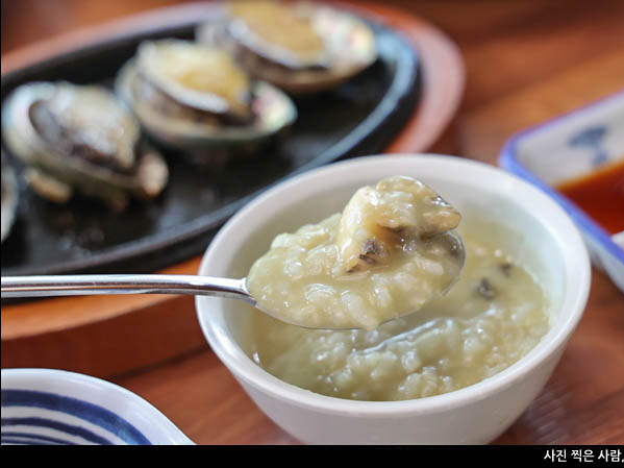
the white ceramic bowl near x=424, y=414 breadth:
11.1 cm
the abalone porridge near x=419, y=337 measured length:
8.2 cm
est. distance the white ceramic bowl near x=424, y=414 to the abalone porridge near x=419, y=337:
3.3 cm
